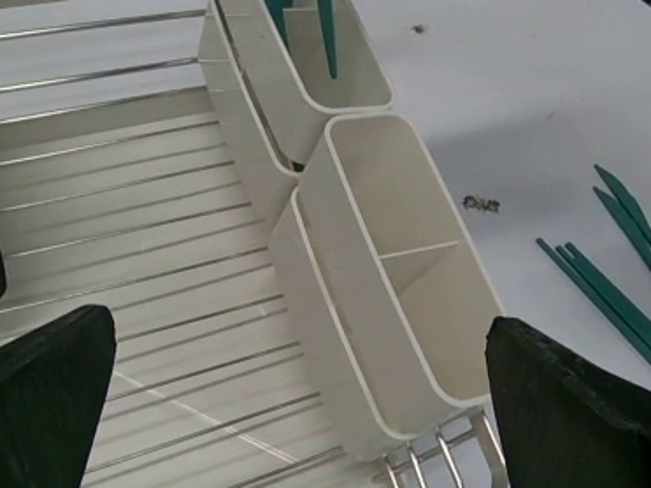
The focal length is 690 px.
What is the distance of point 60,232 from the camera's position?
1.339ft

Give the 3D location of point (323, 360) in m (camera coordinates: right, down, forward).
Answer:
(-0.001, 0.053, 0.314)

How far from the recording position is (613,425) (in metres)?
0.084

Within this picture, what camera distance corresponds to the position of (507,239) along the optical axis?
496mm

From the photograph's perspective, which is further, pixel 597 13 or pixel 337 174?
pixel 597 13

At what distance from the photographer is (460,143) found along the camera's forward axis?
1.727 ft

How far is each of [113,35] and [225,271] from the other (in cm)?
21.3

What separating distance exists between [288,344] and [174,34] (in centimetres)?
26.6

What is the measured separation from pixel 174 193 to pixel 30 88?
0.135 m

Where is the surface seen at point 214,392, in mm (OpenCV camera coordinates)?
(-61, 83, 383)

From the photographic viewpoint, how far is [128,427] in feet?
1.200

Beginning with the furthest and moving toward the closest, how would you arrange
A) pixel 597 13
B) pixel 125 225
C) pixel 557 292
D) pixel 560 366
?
pixel 597 13
pixel 557 292
pixel 125 225
pixel 560 366

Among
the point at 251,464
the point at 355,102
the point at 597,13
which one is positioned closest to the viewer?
the point at 355,102

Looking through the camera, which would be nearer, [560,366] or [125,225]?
[560,366]

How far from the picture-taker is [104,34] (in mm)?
503

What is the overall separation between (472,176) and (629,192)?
0.131 m

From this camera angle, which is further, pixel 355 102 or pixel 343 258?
pixel 355 102

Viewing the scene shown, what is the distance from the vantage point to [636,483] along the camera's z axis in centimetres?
7.7

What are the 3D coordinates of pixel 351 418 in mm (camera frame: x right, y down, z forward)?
(11, 76, 301)

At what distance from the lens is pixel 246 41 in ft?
1.066

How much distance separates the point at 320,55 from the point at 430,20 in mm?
272

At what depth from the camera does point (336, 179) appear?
10.73 inches

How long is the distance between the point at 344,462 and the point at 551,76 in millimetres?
376
